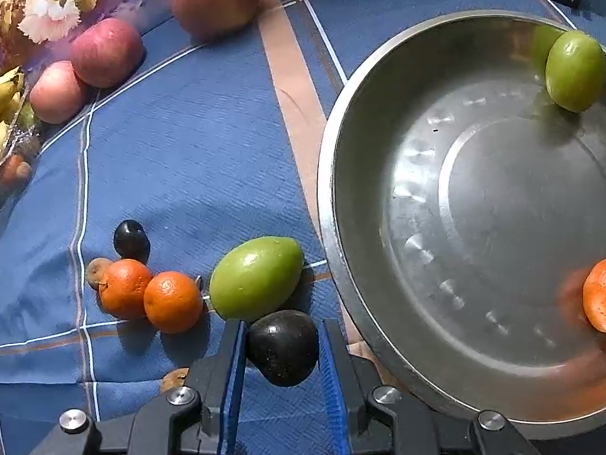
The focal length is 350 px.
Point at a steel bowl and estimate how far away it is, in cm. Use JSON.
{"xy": [472, 203], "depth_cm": 17.1}
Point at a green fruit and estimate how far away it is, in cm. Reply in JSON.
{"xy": [255, 278], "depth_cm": 17.1}
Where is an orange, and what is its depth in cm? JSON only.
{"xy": [175, 304], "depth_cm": 19.0}
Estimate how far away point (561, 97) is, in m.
0.14
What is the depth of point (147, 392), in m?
0.21
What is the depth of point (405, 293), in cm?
16.9
